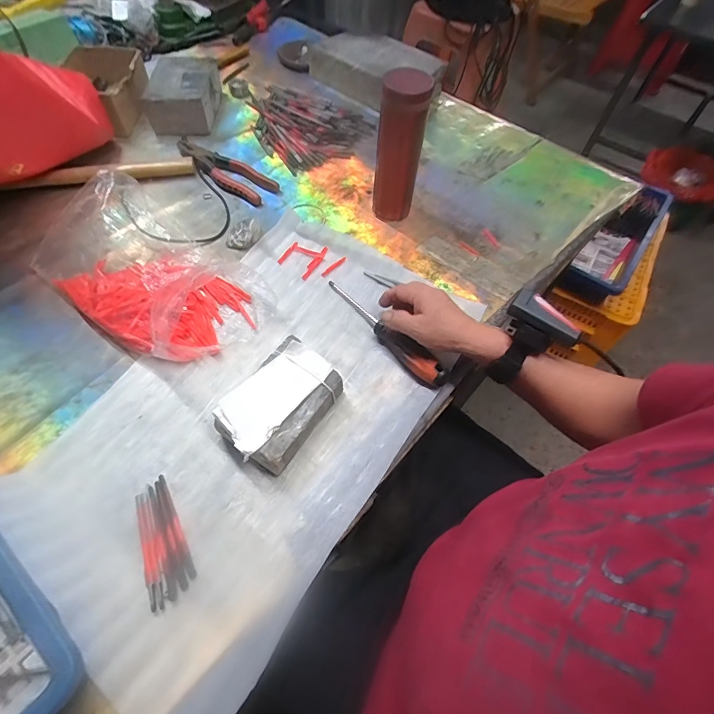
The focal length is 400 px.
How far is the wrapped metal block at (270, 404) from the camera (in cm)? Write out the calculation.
Opposite edges: (317, 353), (239, 455)
Physical span parallel to the image plane ≈ 13.4 cm
Span in the image = √((317 - 239)² + (455 - 353)²) = 128 px
Distance = focal length · physical span / span in the image = 400 · 13.4 / 128 = 41.9 cm
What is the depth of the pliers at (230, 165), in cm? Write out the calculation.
Opposite edges: (178, 141), (279, 193)
Physical span parallel to the image plane ≈ 18.5 cm
Span in the image = √((279 - 178)² + (193 - 141)²) = 114 px
Distance = focal length · physical span / span in the image = 400 · 18.5 / 114 = 64.9 cm
